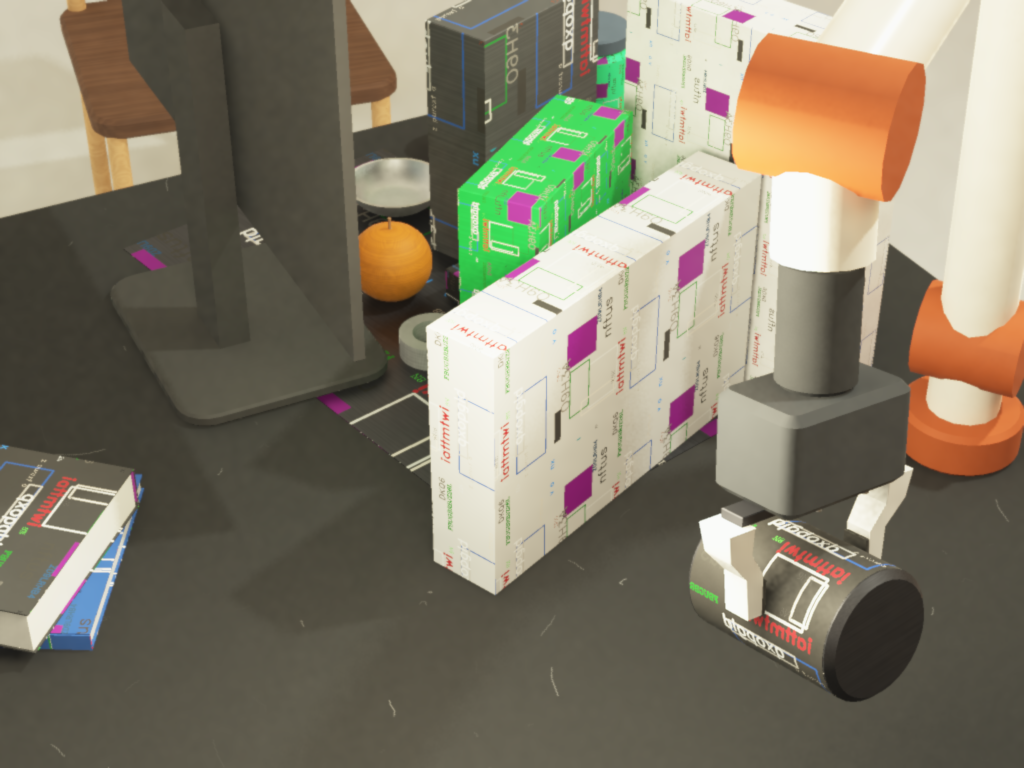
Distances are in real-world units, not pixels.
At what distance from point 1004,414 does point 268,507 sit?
53.2 cm

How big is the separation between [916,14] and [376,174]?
831mm

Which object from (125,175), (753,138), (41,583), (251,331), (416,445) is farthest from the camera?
(125,175)

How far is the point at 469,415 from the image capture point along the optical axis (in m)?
1.17

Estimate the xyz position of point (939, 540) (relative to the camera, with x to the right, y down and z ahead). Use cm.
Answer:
(29.5, 10.8, 128.5)

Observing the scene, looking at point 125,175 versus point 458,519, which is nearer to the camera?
point 458,519

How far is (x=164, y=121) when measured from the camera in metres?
2.58

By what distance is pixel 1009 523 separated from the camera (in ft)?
4.26

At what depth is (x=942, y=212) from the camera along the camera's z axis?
327.2 cm

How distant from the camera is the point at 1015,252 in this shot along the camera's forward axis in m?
1.24

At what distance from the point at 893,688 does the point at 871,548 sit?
0.643 feet

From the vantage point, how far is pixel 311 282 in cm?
127.4

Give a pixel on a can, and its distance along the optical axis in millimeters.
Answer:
(820, 608), 944 millimeters

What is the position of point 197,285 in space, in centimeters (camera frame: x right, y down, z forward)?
(-24.8, -7.8, 147.1)

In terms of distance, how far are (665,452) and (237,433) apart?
1.041ft

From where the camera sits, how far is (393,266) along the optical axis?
4.887 feet

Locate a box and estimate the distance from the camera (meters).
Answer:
[587,367], 1.220 meters

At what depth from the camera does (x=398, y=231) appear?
4.929ft

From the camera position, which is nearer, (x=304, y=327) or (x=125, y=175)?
(x=304, y=327)
